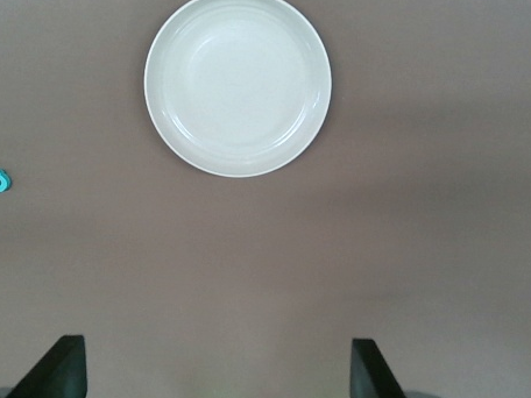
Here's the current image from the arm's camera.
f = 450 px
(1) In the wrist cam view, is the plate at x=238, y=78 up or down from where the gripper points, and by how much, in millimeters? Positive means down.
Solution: -137
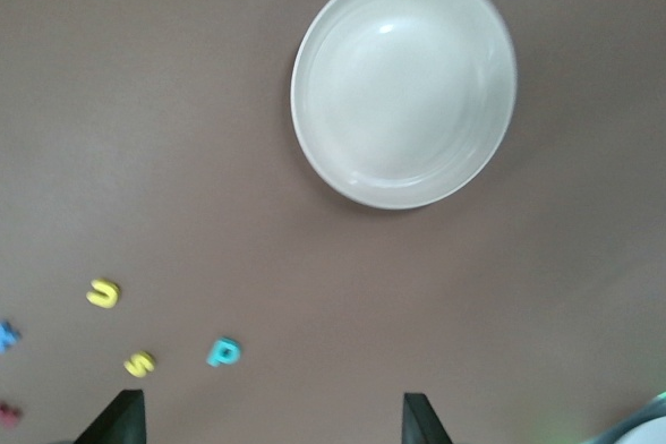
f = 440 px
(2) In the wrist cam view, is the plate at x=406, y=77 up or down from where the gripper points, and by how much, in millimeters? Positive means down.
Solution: -181
